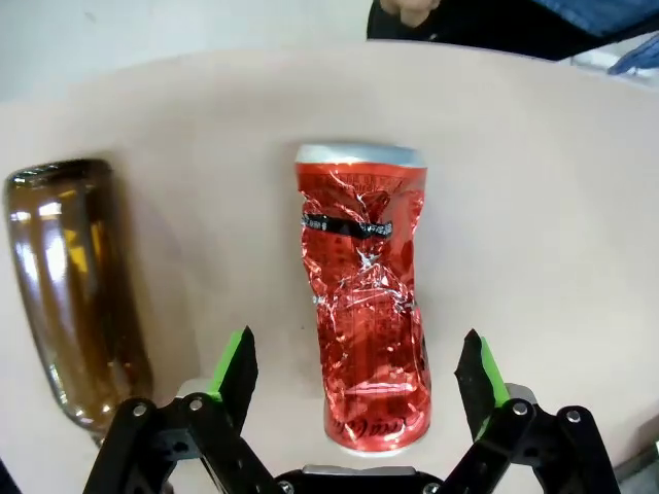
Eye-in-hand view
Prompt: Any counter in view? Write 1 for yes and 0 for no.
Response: 1

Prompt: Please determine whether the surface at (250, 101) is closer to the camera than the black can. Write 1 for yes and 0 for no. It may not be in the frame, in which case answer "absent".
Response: absent

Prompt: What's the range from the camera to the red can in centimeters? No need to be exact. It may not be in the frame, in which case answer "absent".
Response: From the viewpoint of this photo, the red can is 12 centimeters away.

